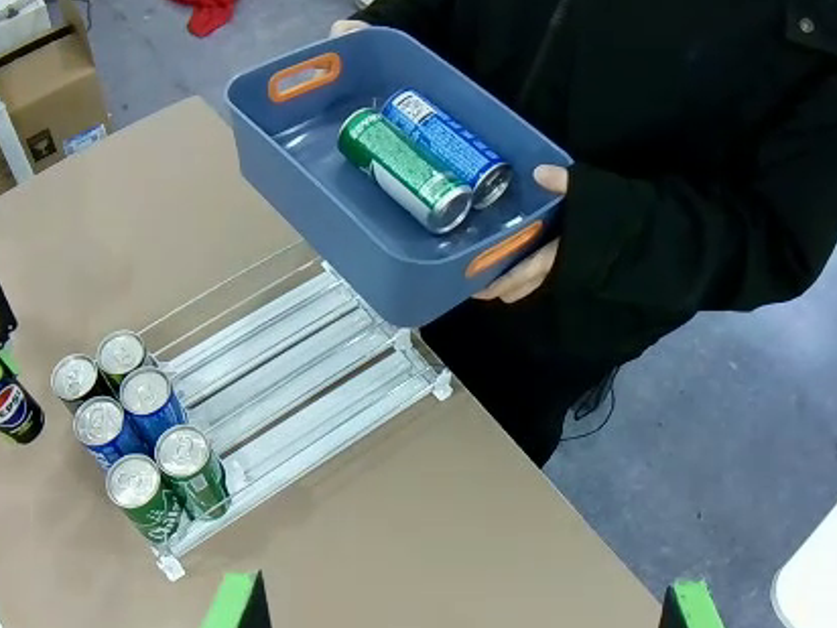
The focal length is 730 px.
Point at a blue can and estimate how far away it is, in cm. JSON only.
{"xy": [437, 135], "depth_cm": 63.4}
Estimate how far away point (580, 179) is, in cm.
56.3
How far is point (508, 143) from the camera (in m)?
0.63
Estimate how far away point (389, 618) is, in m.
0.72
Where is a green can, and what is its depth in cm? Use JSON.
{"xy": [437, 200], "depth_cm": 60.9}
